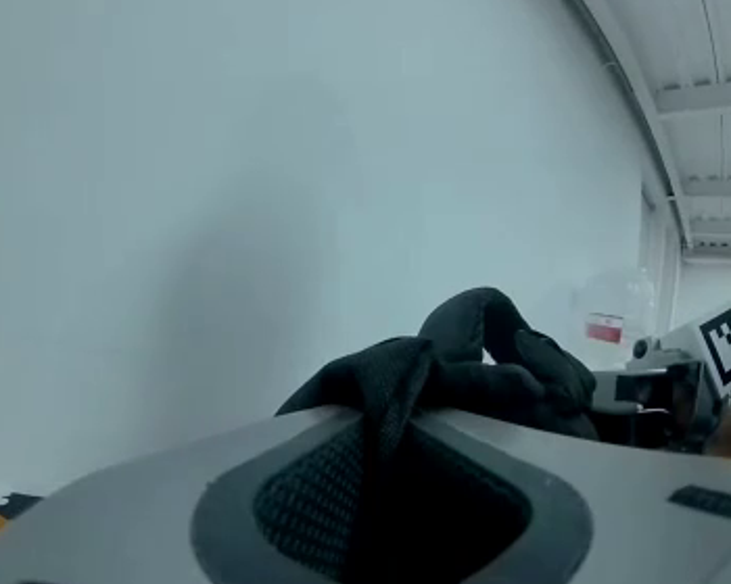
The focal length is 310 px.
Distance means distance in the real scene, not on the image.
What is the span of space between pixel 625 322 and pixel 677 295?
4.76 meters

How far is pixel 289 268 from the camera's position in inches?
21.55

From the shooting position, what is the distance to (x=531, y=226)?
94.2 cm

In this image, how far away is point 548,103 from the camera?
3.097 ft

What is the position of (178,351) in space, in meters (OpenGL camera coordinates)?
(-0.296, -0.100, -0.468)

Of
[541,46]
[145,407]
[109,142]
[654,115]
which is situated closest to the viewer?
[109,142]

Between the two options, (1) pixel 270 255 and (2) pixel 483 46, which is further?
(2) pixel 483 46

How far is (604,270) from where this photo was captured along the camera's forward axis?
1398 mm

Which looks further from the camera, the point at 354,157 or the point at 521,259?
the point at 521,259

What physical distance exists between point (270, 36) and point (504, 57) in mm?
766

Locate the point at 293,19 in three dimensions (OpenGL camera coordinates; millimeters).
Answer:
(-145, 504, -456)

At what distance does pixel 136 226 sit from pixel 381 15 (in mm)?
658

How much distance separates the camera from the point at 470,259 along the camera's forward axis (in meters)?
0.79

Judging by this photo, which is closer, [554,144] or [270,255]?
[270,255]

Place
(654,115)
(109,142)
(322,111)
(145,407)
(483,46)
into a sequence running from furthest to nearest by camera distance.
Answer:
(654,115) → (483,46) → (322,111) → (145,407) → (109,142)

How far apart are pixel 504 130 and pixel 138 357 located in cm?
103.8

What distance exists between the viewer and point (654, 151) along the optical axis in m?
2.00

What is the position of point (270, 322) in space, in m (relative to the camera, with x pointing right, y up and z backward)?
(-0.165, -0.054, -0.544)

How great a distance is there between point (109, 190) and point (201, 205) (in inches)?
5.49

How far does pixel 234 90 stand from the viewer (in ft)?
1.44

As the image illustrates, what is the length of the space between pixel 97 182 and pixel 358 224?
447mm

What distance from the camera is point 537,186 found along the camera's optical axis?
94.0cm

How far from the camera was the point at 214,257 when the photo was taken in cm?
47.7
